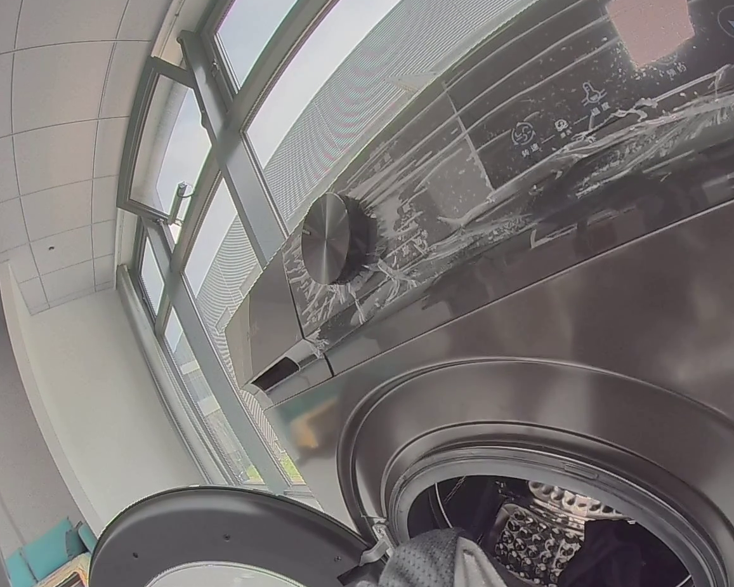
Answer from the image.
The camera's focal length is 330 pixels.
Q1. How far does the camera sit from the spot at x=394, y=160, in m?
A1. about 0.189 meters

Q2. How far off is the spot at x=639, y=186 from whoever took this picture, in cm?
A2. about 10.3 centimeters

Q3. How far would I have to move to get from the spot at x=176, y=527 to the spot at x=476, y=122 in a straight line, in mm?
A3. about 451 millimeters

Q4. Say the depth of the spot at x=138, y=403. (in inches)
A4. about 124.4 inches

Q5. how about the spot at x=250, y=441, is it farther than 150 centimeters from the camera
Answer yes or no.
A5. yes

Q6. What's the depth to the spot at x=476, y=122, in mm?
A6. about 148 millimeters

